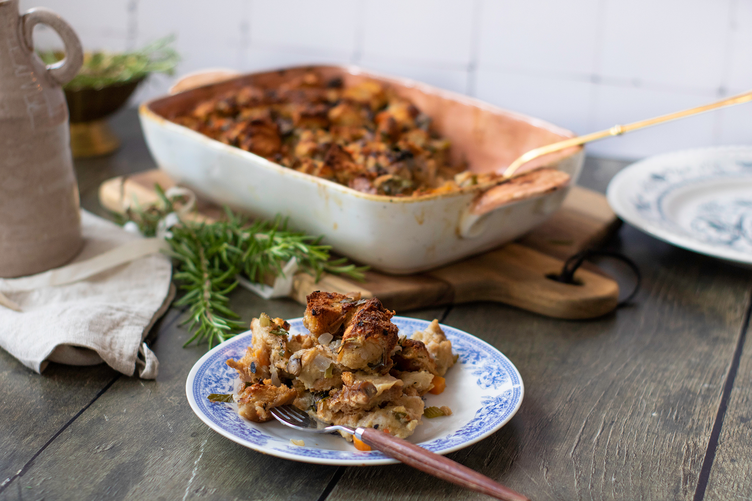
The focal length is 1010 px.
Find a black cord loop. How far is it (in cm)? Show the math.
Position in the image: (591, 253)
Endpoints: (549, 275), (641, 276)
Size in the image = √((641 - 549)² + (276 - 275)²) = 92 px
Physical size ≈ 6.5 cm
Distance from the camera = focal length × physical size / size in the image = 1010 × 6.5 / 92 = 71.4 cm
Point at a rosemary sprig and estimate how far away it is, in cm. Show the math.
Position in the image: (229, 259)
Endpoints: (121, 223), (364, 268)
Size in the image = √((364 - 121)² + (268 - 223)²) = 247 px
Physical size ≈ 17.4 cm
Distance from the camera = focal length × physical size / size in the image = 1010 × 17.4 / 247 = 71.1 cm
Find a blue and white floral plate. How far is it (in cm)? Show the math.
Position in the image: (466, 394)
Endpoints: (195, 409), (519, 397)
Size in the image = √((519 - 195)² + (409 - 397)²) = 324 px
Physical size ≈ 17.8 cm
Distance from the camera = focal length × physical size / size in the image = 1010 × 17.8 / 324 = 55.5 cm
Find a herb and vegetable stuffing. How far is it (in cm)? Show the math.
Position in the image: (344, 367)
Endpoints: (229, 365), (450, 367)
Size in the image = √((450 - 229)² + (367 - 365)²) = 221 px
Physical size ≈ 12.2 cm
Distance from the camera = focal length × physical size / size in the image = 1010 × 12.2 / 221 = 55.8 cm
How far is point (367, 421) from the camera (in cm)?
53.9
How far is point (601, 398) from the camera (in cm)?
60.7
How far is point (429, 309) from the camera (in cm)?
70.0
